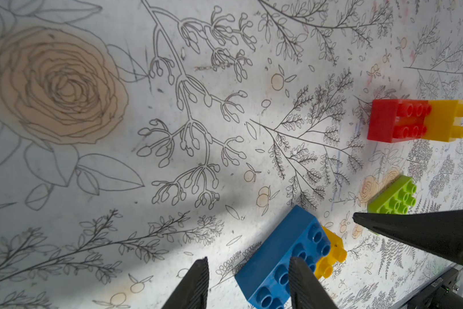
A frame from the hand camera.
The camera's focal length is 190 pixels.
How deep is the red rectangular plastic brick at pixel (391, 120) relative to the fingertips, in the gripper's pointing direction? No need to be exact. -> 8 centimeters.
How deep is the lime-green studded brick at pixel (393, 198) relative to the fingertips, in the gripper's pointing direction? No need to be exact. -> 9 centimeters.
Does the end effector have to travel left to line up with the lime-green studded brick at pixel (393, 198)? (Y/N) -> N.
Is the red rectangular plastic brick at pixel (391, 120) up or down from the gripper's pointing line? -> Up.
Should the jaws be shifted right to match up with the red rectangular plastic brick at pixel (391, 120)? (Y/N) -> Y.
